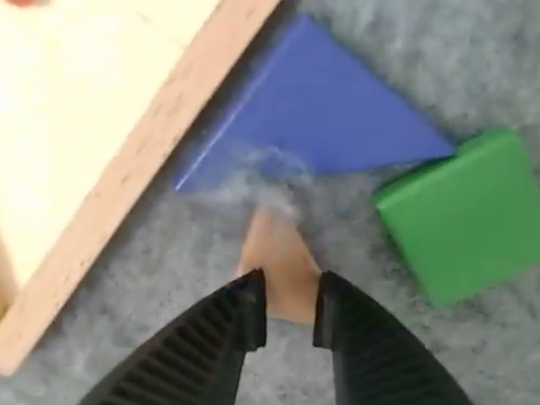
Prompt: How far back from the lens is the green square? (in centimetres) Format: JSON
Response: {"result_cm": 11.1}

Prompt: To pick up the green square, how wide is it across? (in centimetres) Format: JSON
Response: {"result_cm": 3.4}

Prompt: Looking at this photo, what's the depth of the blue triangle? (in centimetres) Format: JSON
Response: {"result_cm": 10.5}

